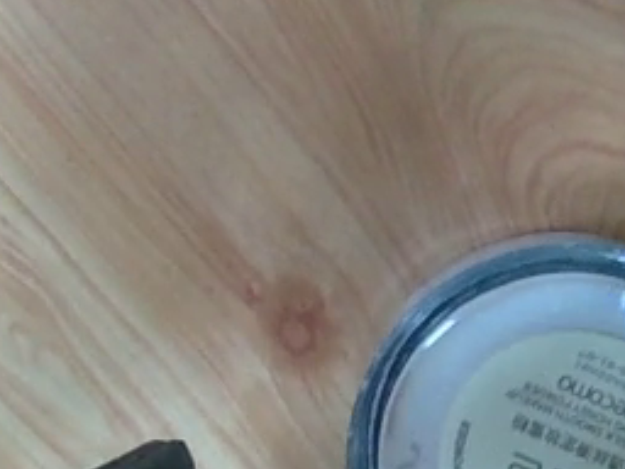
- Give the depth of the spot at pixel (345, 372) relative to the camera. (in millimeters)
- Around 170 mm
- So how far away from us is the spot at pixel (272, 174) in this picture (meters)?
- Around 0.169 m
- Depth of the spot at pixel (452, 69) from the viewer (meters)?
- Around 0.165 m
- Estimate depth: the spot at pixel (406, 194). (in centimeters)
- Around 16.7 cm
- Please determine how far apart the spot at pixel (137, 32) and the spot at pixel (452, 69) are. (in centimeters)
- Around 4.8 cm
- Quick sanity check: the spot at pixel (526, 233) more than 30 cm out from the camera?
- No
